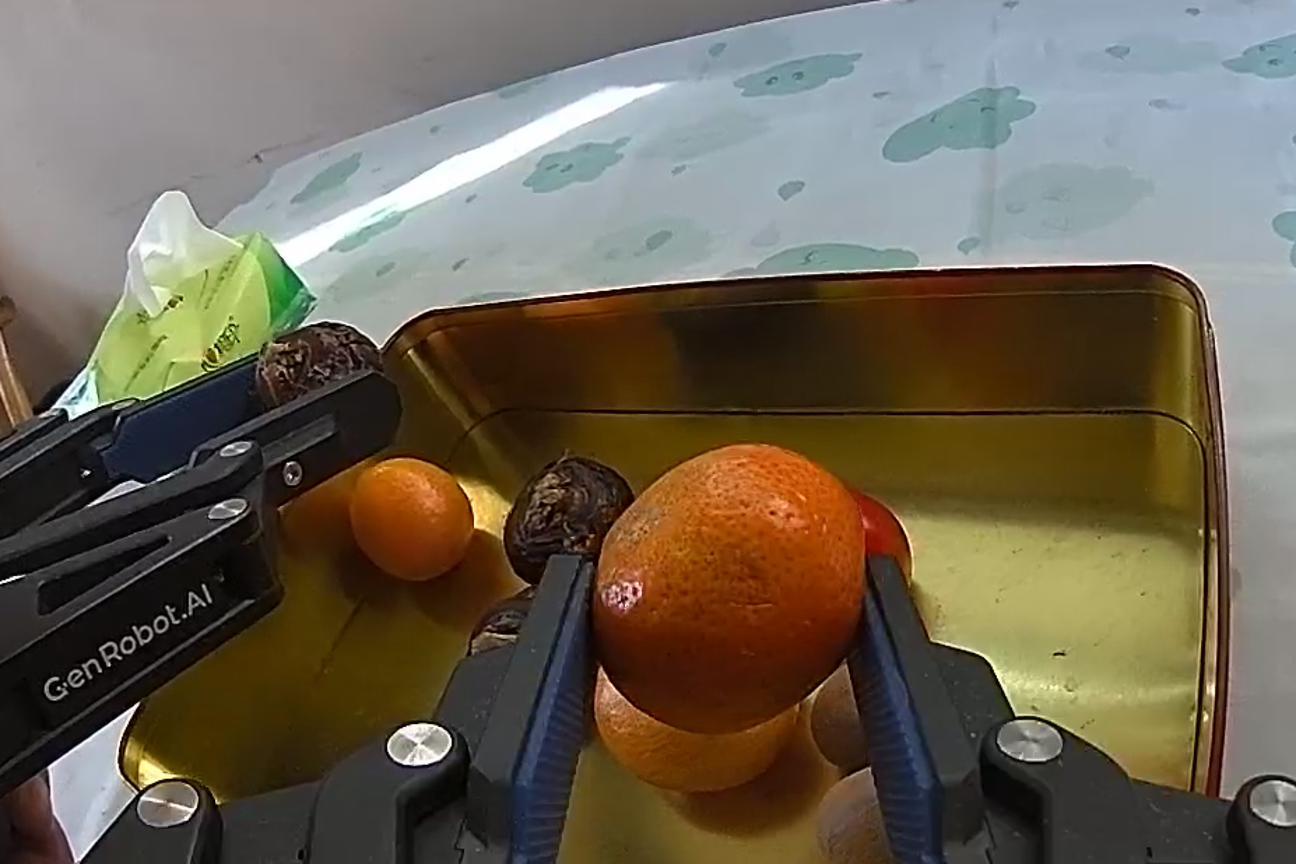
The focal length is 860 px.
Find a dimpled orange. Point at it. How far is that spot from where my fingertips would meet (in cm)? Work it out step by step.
Where the fingertips would meet: pixel (731, 599), depth ≈ 12.9 cm
Dimpled orange: pixel (731, 589), depth ≈ 10.2 cm
Ahead = object depth - fingertip depth = 10.2 - 12.9 = -2.7 cm
Right of the fingertips ≈ 0.0 cm
Down from the fingertips ≈ -0.9 cm
Distance = √(ahead² + right² + down²) = √((-2.7)² + 0.0² + (-0.9)²) = 2.8 cm
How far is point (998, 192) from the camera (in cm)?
29.2
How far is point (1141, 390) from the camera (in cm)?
18.9
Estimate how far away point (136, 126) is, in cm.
103.5
